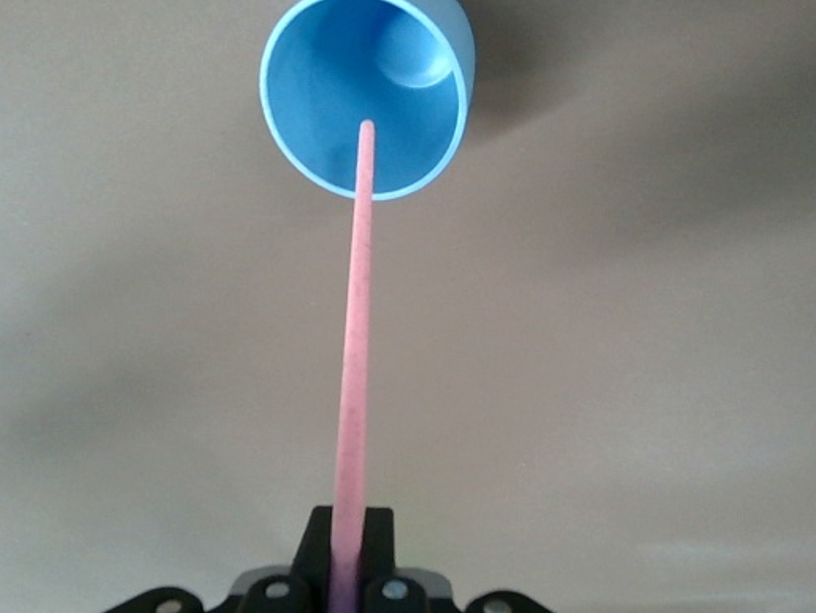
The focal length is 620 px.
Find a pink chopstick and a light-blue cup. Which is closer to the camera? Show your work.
Pink chopstick: pixel (351, 445), depth ≈ 15.9 cm
Light-blue cup: pixel (377, 48), depth ≈ 30.6 cm
Depths: 15.9 < 30.6
Answer: pink chopstick
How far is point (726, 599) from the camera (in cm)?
51.1
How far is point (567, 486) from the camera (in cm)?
47.1
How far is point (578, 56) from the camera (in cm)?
29.1
